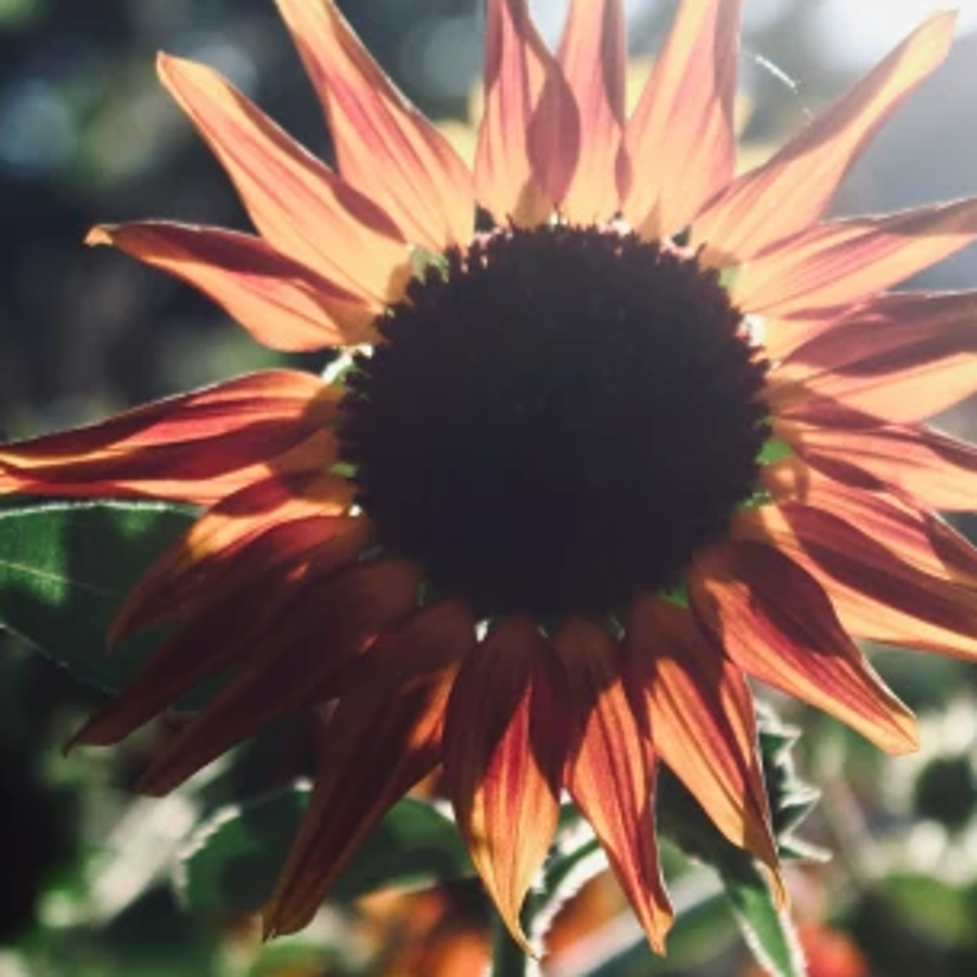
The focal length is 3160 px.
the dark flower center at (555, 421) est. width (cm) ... 5.6
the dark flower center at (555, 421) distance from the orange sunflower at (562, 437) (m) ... 0.003
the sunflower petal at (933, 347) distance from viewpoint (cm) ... 40.6
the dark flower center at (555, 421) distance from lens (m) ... 0.430
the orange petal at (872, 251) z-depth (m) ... 0.408
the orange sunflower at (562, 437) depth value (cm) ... 42.8
